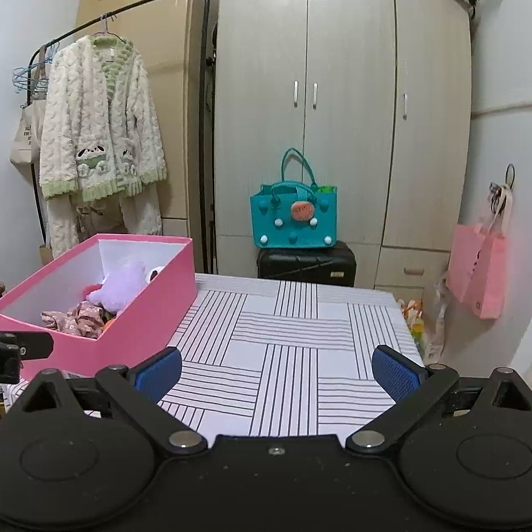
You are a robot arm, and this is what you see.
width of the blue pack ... 29.3 centimeters.
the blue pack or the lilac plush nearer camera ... The lilac plush.
